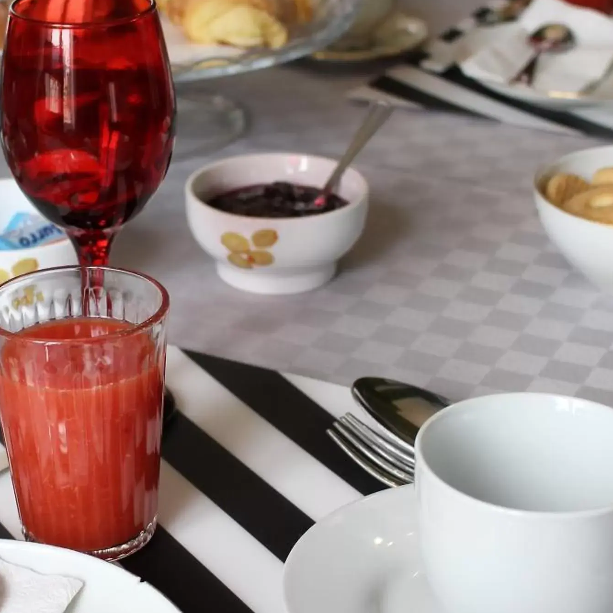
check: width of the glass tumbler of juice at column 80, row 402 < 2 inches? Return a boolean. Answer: False
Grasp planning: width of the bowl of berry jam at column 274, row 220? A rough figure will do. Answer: About 4 inches.
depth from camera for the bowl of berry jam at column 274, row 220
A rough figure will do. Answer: About 41 inches.
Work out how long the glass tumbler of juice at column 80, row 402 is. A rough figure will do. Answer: About 5 inches.
